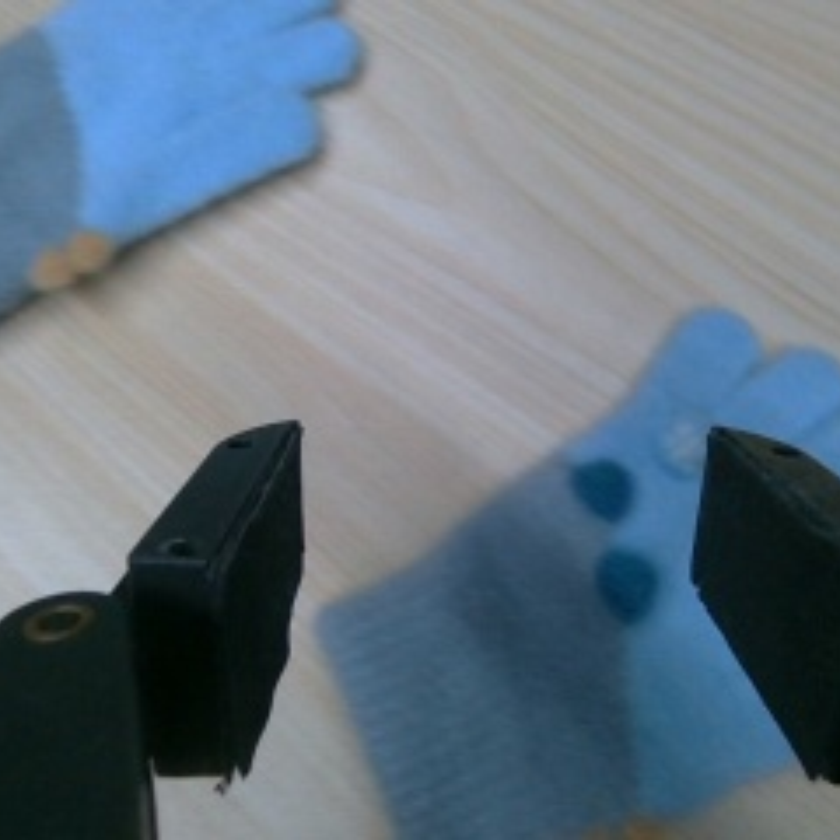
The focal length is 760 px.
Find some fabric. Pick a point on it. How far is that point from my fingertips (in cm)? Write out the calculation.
Where the fingertips would meet: pixel (486, 464), depth ≈ 11.2 cm
Fabric: pixel (558, 708), depth ≈ 15.1 cm
Ahead = object depth − fingertip depth = 15.1 − 11.2 = 3.9 cm
Right of the fingertips ≈ 1.8 cm
Down from the fingertips ≈ 5.1 cm
Straight-line distance = √(ahead² + right² + down²) = √(3.9² + 1.8² + 5.1²) = 6.7 cm
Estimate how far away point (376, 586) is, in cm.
16.2
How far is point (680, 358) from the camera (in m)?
0.170
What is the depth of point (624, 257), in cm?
18.1
